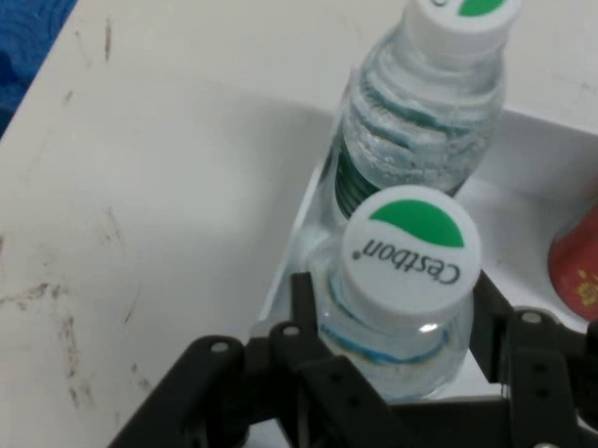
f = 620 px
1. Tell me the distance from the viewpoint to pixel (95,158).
Somewhere near 37.1 cm.
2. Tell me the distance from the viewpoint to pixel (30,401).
Somewhere near 32.7 cm.
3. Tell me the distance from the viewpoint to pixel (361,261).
Somewhere near 15.8 cm.
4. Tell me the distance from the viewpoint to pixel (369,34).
Somewhere near 39.1 cm.
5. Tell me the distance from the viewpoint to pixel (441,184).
Somewhere near 24.7 cm.
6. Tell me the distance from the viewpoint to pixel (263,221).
Somewhere near 35.4 cm.
